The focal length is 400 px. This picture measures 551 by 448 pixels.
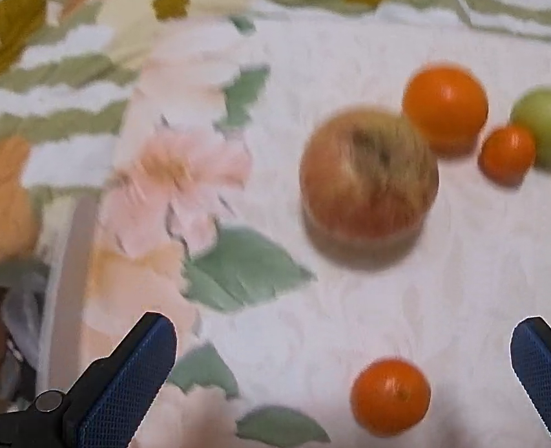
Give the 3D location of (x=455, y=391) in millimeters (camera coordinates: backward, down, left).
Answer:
(-176, 88, -88)

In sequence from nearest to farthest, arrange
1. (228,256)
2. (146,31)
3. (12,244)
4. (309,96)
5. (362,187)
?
(362,187) → (228,256) → (309,96) → (12,244) → (146,31)

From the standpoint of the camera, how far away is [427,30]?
1.034 ft

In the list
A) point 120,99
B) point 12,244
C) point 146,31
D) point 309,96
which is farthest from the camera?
point 146,31

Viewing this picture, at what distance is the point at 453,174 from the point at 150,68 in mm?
243

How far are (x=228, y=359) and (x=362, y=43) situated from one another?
0.865ft

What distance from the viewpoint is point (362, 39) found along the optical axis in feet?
1.00

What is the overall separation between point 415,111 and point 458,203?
0.06m

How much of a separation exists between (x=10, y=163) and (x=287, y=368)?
0.54 metres

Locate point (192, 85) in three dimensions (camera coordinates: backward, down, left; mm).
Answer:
(-283, -102, 65)

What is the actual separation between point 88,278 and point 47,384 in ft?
0.23

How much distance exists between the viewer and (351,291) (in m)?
0.21

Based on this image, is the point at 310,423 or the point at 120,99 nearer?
the point at 310,423

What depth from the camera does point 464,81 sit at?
21.8 centimetres

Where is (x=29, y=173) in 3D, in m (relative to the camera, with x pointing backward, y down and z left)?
(-0.490, -0.065, 0.359)

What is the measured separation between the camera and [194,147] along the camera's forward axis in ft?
0.83

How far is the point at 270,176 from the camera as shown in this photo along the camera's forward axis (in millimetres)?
242

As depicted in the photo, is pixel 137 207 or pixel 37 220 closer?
pixel 137 207

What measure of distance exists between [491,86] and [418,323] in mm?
213

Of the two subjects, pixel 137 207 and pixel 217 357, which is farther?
pixel 137 207

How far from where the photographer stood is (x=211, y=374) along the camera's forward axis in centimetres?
18.8

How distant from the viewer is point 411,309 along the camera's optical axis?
19.9cm

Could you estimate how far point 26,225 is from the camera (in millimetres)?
472
